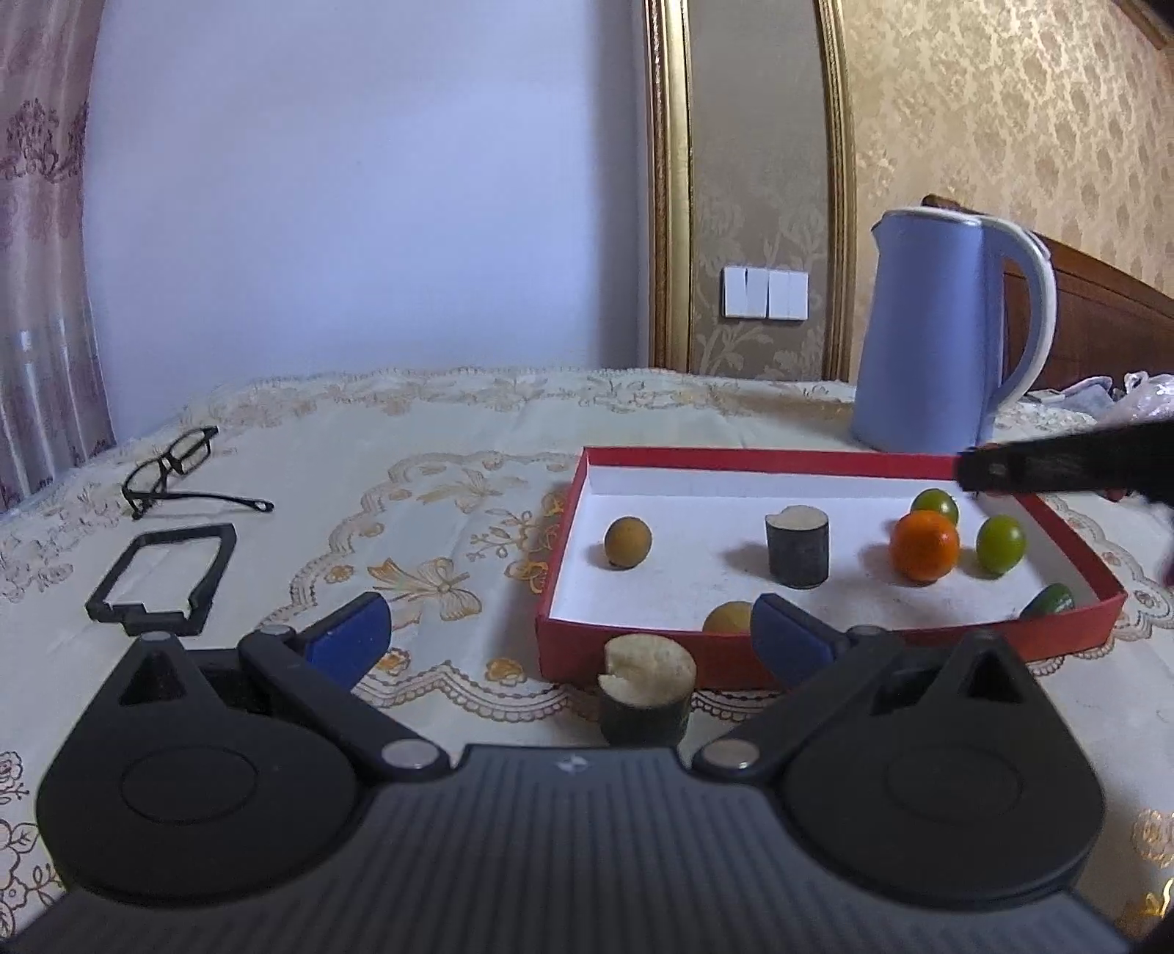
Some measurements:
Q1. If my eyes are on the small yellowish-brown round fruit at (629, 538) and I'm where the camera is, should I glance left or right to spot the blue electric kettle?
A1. right

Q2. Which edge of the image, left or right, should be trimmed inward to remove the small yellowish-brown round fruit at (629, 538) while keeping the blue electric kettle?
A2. left

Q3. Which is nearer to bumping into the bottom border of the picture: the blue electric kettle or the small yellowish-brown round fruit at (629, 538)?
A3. the small yellowish-brown round fruit

